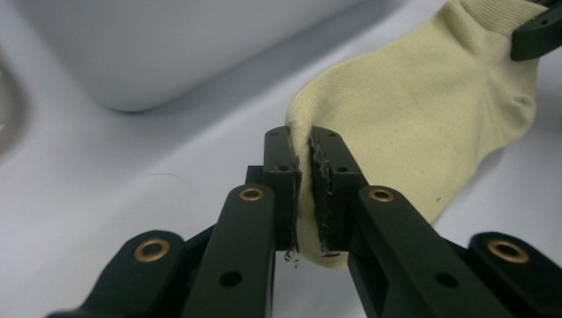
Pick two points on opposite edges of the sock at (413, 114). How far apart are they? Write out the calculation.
True size ≈ 7.9 cm
Endpoints: (377, 49), (457, 191)
Size in pixels = √((457 − 377)² + (191 − 49)²) = 163 px
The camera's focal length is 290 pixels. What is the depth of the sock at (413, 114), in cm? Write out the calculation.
Depth = focal length × true size ÷ size in pixels = 290 × 7.9 ÷ 163 = 14.1 cm
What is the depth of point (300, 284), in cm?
13.5
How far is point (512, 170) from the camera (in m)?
0.200
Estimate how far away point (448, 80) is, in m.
0.152
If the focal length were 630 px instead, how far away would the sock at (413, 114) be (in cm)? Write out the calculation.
Depth = focal length × true size ÷ size in pixels = 630 × 7.9 ÷ 163 = 30.5 cm
